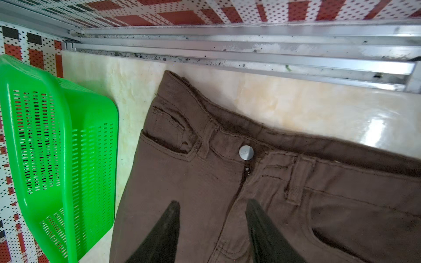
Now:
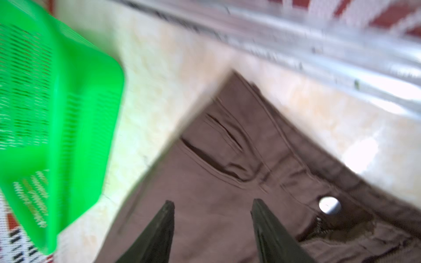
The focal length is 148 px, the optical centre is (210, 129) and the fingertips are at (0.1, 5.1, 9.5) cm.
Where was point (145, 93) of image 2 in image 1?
[134, 118]
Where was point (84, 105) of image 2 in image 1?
[88, 137]
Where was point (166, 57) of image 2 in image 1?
[144, 85]
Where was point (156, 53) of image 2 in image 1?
[136, 84]
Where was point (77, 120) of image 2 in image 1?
[82, 150]
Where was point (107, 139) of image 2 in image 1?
[111, 164]
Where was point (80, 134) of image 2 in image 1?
[86, 162]
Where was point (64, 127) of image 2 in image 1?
[72, 158]
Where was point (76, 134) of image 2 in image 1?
[83, 162]
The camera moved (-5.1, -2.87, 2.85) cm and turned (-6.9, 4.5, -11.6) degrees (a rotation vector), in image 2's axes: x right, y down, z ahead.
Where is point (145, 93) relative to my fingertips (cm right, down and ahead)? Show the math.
Same point in image 1: (134, 118)
Lens distortion: small
With the camera's turn undone = (134, 118) rotated by (6.9, -4.5, 11.6) degrees = (123, 82)
Shift in x = 123 − 145 = -22 px
Pixels from centre = 123 − 210 = -87 px
Depth = (focal length × move right − pixels from centre × move ahead) / shift = (148 × (-5.1) − (-87) × 2.85) / (-22) = (-754.8 − (-247.95)) / (-22) = -506.85 / (-22) = 23.0 cm
Right of the camera ≈ -10.1 cm
Down from the camera ≈ -5.4 cm
From the fingertips = (right, down, depth) − fingertips = (-10.1, -5.4, 23.0) − (0.1, 5.1, 9.5) = (-10.2, -10.5, 13.5) cm
Between the fingers? no
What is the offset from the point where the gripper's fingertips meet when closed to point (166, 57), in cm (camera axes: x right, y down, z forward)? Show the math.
Same point in image 1: (144, 85)
Lens distortion: small
With the camera's turn undone = (144, 85) rotated by (6.9, -4.5, 11.6) degrees = (139, 48)
Shift in x = 139 − 166 = -27 px
Pixels from centre = 139 − 210 = -71 px
Depth = (focal length × move right − pixels from centre × move ahead) / shift = (148 × (-5.1) − (-71) × 2.85) / (-27) = (-754.8 − (-202.35)) / (-27) = -552.45 / (-27) = 20.5 cm
Right of the camera ≈ -6.1 cm
Down from the camera ≈ -9.4 cm
From the fingertips = (right, down, depth) − fingertips = (-6.1, -9.4, 20.5) − (0.1, 5.1, 9.5) = (-6.2, -14.5, 11.0) cm
Between the fingers? no
